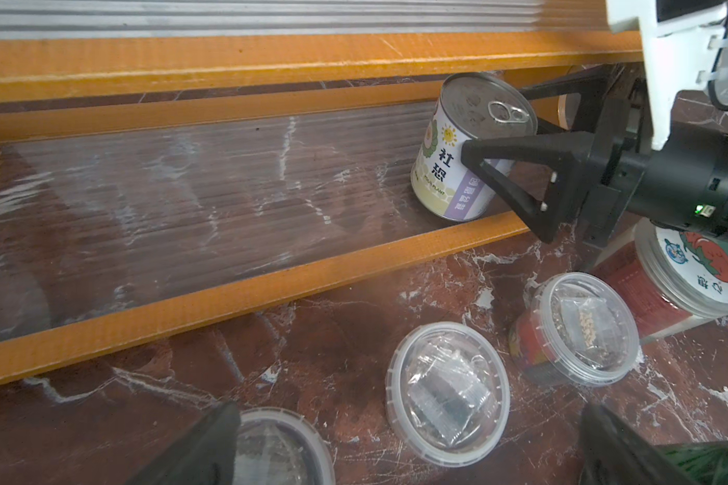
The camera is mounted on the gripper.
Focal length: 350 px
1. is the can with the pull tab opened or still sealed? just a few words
still sealed
2. 4 inches forward along the gripper axis — would that still leave it short of the can near column 448, row 169?
Yes
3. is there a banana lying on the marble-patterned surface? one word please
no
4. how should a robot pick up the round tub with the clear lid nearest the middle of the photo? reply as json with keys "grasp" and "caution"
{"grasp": "close the fingers around the sides of the tub, just below the lid", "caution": "grip gently so the plastic doesn't get crushed and the lid doesn't pop off"}
5. Which direction and how far sideways to align the fingertips with the can near column 448, row 169?
Right 1.3 inches
